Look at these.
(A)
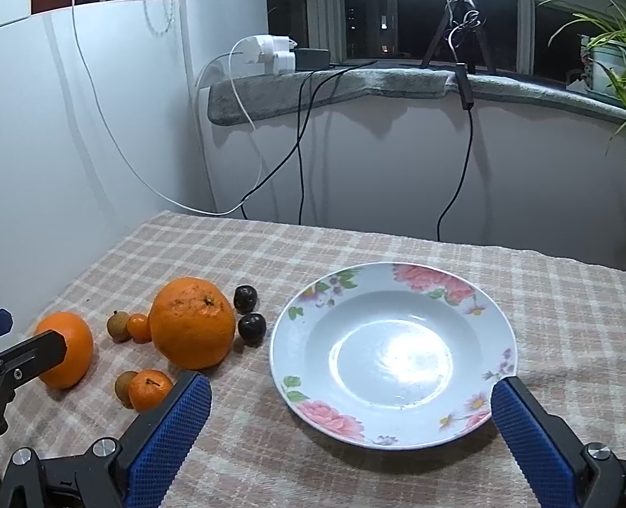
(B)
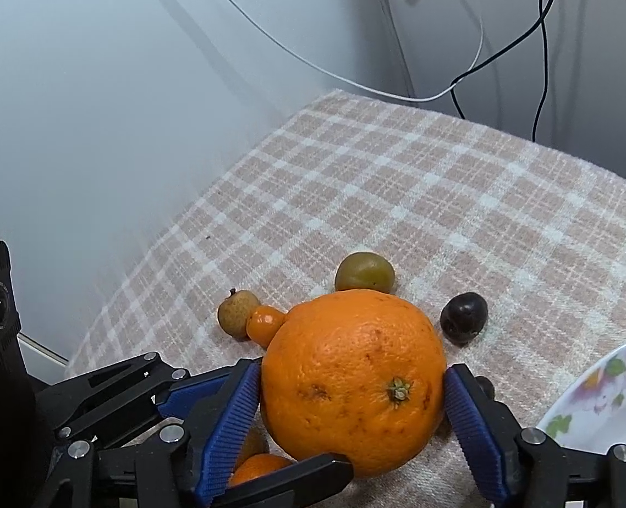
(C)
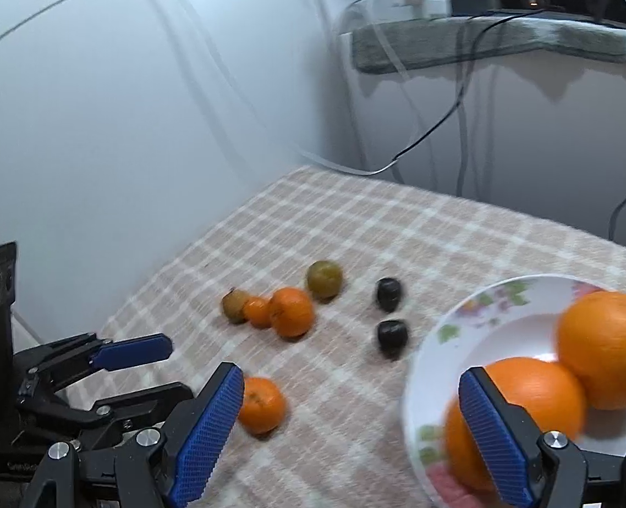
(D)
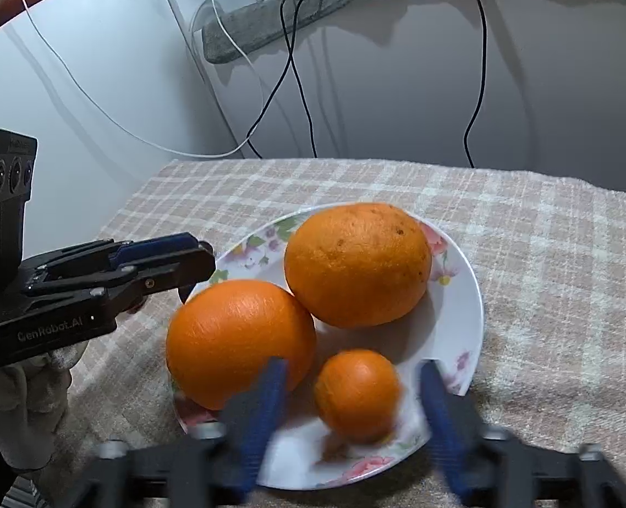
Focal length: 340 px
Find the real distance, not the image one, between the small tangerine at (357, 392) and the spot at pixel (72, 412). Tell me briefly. The distance is about 27.3 cm.
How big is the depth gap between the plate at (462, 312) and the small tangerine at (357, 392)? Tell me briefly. Just about 4.6 cm.
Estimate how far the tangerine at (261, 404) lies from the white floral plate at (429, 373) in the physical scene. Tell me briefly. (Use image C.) 10.4 cm or so.
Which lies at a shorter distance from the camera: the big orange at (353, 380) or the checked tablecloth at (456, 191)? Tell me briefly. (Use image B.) The big orange, by the look of it.
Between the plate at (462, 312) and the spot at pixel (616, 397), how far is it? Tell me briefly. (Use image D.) Somewhere around 10.1 cm.
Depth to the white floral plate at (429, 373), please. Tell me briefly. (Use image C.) Depth: 17.7 cm.
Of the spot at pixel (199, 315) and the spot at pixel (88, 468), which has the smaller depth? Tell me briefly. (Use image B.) The spot at pixel (88, 468) is in front.
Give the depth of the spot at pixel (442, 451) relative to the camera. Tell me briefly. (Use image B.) Maybe 12.9 cm.
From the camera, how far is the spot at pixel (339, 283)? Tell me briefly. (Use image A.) Close to 29.5 cm.
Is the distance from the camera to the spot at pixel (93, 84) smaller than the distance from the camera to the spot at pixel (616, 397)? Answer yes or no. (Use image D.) no
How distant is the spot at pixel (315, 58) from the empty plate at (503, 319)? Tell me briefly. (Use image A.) Close to 50.7 cm.
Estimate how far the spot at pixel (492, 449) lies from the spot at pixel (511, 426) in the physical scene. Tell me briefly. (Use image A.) Straight line: 12.8 cm.
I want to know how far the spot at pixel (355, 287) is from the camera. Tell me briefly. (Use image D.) 14.3 cm, roughly.
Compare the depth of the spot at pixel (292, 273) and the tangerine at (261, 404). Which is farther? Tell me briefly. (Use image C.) That would be the spot at pixel (292, 273).
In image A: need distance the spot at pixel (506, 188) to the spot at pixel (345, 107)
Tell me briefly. Straight line: 28.3 cm.
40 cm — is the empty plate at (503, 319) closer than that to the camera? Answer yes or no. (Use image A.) yes
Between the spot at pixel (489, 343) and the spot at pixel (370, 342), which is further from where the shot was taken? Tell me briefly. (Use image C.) The spot at pixel (370, 342) is deeper.
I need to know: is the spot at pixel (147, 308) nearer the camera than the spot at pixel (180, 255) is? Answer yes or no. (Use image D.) no
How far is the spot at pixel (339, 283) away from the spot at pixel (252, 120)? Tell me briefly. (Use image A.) About 40.2 cm, straight-line.
